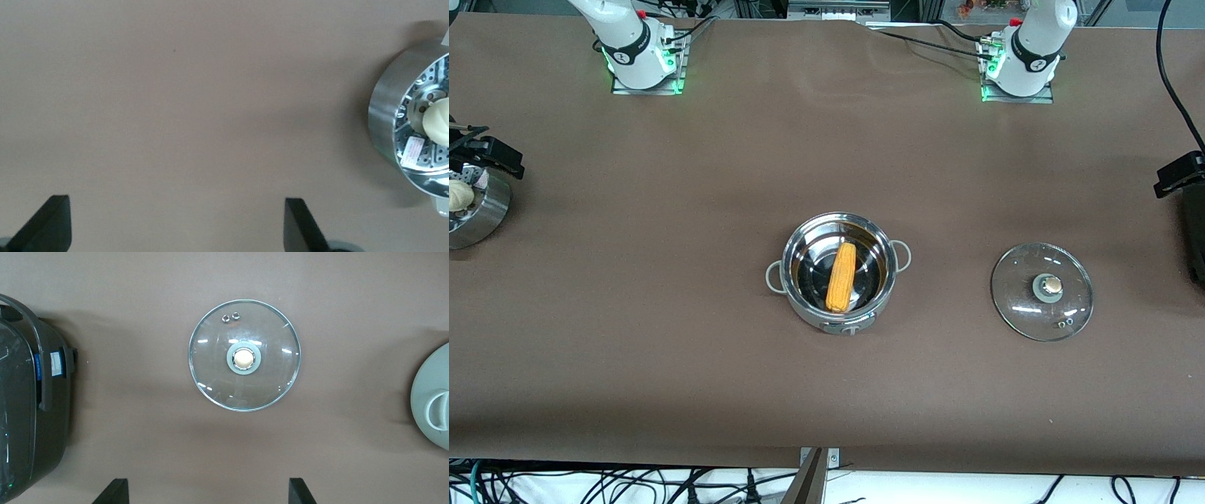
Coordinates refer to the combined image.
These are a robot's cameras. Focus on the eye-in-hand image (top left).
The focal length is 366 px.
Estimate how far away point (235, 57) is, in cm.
55.8
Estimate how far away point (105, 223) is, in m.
0.613
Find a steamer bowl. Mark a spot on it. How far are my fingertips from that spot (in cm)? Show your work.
Where the fingertips would meet: pixel (180, 206), depth ≈ 16.4 cm
Steamer bowl: pixel (392, 105), depth ≈ 52.0 cm
Ahead = object depth - fingertip depth = 52.0 - 16.4 = 35.6 cm
Right of the fingertips ≈ 28.1 cm
Down from the fingertips ≈ -1.4 cm
Straight-line distance = √(ahead² + right² + down²) = √(35.6² + 28.1² + (-1.4)²) = 45.4 cm
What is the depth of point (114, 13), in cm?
53.3
